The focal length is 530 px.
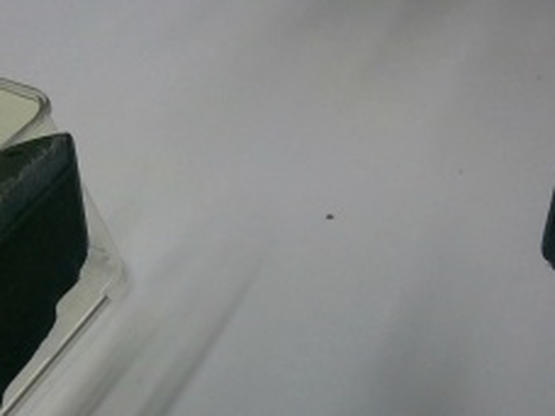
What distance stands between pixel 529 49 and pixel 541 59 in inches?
0.41

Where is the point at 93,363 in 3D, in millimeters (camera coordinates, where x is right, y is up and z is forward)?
(-59, -50, 173)

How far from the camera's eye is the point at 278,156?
22.9 centimetres

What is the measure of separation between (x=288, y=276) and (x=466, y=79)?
0.137 meters

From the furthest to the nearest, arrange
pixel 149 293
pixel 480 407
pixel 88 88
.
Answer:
pixel 88 88, pixel 149 293, pixel 480 407

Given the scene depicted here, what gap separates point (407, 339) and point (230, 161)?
4.21 inches

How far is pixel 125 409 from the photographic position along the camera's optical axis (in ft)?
0.531

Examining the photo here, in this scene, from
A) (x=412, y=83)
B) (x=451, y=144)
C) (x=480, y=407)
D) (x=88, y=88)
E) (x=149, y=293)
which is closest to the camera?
(x=480, y=407)

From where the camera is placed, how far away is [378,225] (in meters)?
0.198

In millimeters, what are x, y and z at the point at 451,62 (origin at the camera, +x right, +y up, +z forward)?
(87, 73, 261)

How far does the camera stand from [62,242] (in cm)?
8.6

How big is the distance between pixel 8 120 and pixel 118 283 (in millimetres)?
70

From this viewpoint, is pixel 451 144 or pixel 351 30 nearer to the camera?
pixel 451 144

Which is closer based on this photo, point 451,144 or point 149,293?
point 149,293

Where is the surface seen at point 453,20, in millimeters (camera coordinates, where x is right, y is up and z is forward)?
(97, 103, 285)

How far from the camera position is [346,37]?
11.24 inches

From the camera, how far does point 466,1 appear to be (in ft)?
0.979

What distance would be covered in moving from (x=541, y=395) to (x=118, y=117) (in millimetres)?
212

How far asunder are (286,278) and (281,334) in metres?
0.021

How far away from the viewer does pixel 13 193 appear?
0.242ft

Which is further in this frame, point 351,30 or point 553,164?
point 351,30

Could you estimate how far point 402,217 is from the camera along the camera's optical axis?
199 mm

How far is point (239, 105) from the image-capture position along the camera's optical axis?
255mm
